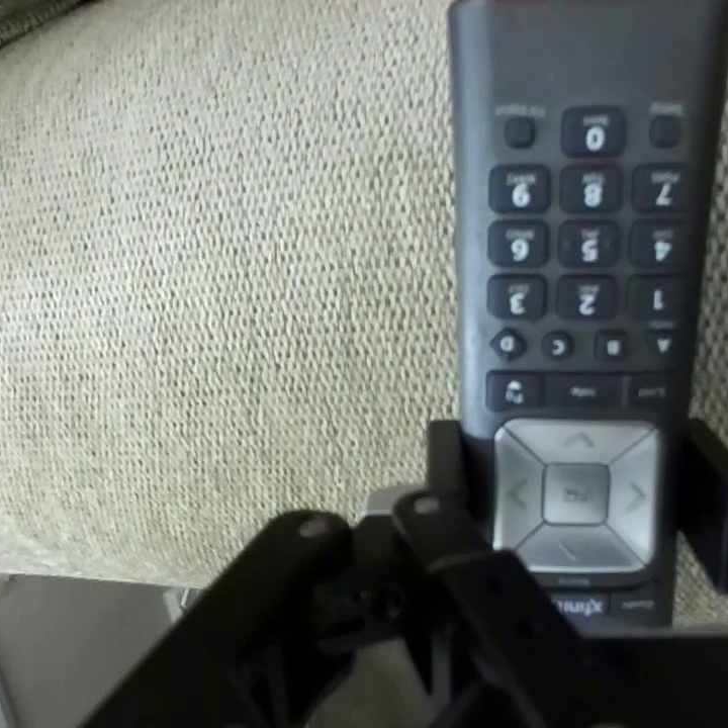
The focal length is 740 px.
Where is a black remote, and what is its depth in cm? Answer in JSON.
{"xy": [588, 77], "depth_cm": 12.6}
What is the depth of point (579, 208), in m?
0.133
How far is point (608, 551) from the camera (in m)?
0.152
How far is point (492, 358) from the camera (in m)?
0.144
